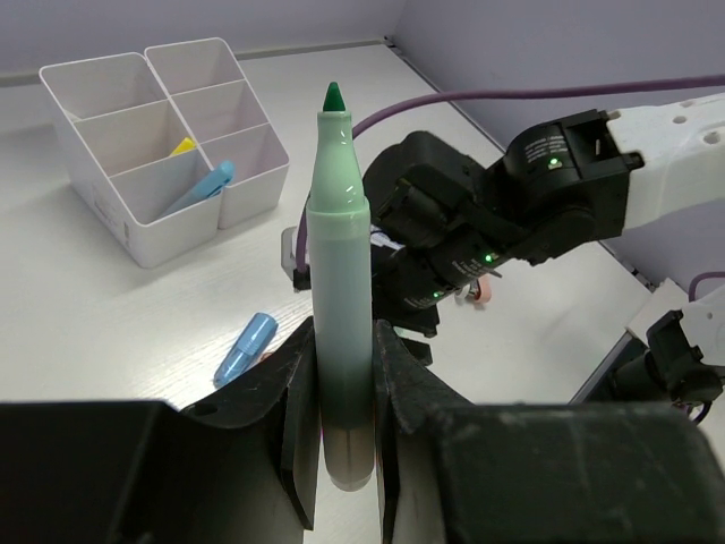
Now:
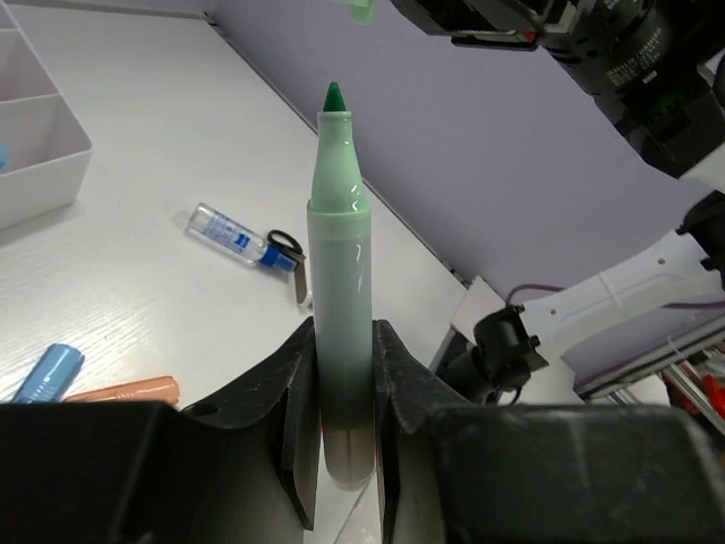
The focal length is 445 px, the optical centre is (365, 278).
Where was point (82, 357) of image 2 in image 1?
[276, 325]
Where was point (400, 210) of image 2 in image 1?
hidden
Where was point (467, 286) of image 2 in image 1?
[652, 288]
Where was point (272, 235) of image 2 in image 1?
hidden
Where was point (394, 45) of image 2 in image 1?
[567, 36]
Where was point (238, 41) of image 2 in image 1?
[413, 57]
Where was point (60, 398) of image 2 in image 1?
[261, 353]
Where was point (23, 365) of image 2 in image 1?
[238, 327]
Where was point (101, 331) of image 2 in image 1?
[290, 306]
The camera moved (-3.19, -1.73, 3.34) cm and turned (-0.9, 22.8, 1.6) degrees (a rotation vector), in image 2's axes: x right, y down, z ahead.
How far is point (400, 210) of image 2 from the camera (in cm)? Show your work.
Same point in image 1: hidden, so can't triangulate
Depth by eye ≈ 87.5 cm
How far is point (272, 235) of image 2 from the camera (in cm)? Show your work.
Same point in image 1: hidden, so can't triangulate
Depth by eye ≈ 57.8 cm
